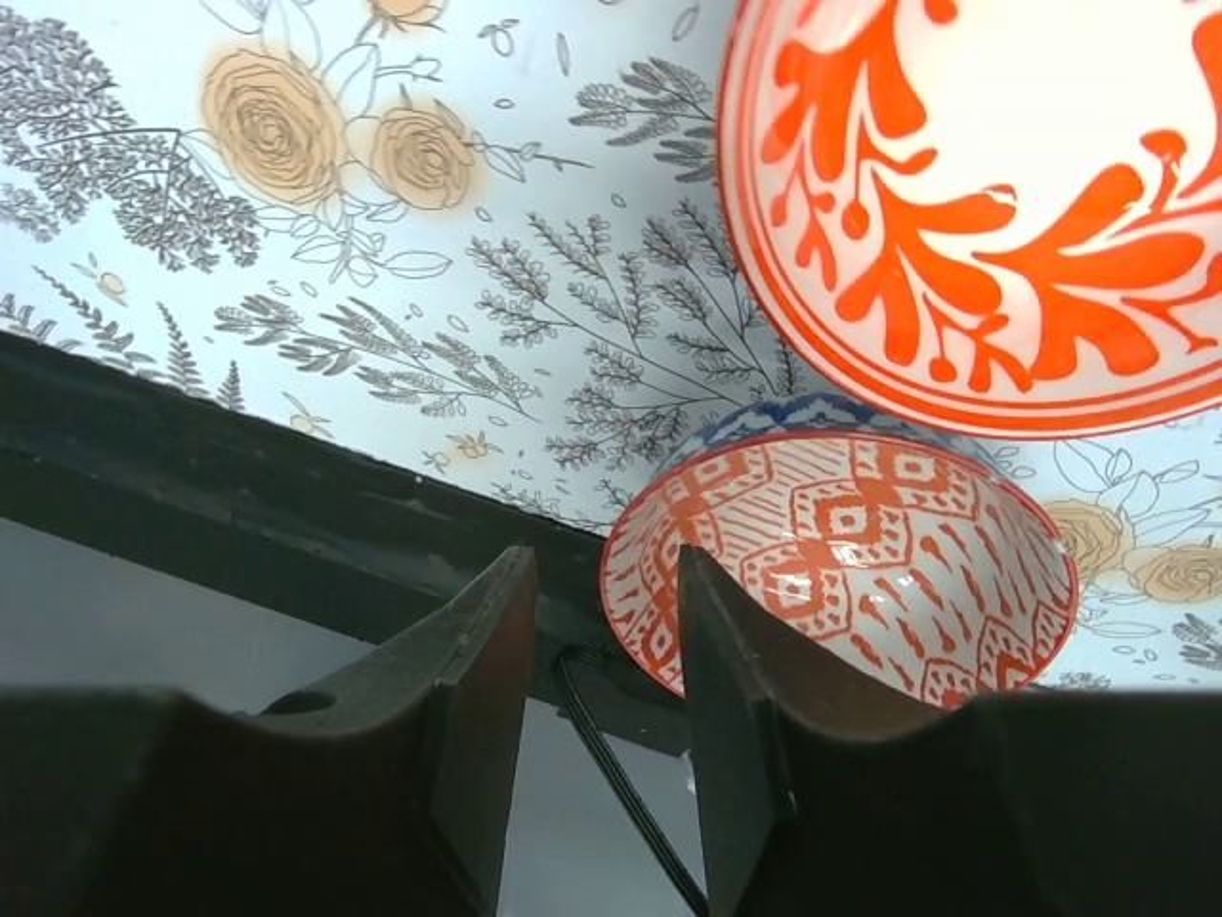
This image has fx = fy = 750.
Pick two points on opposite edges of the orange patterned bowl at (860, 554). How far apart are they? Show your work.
Actual span ≈ 11.0 cm
Edge pixels: (604, 552), (1077, 576)
Span in pixels = √((1077 − 604)² + (576 − 552)²) = 474 px
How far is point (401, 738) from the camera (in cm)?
6.0
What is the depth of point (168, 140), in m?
0.206
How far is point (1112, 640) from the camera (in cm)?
25.9
